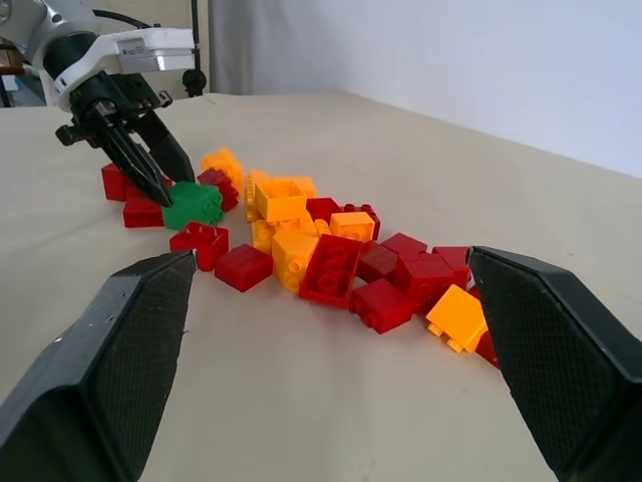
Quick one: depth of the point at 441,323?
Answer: 0.244 m
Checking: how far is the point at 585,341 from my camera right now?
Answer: 0.062 m
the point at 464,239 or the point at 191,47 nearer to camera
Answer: The point at 191,47
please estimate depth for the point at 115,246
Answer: 0.299 m
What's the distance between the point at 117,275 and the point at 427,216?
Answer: 0.359 m
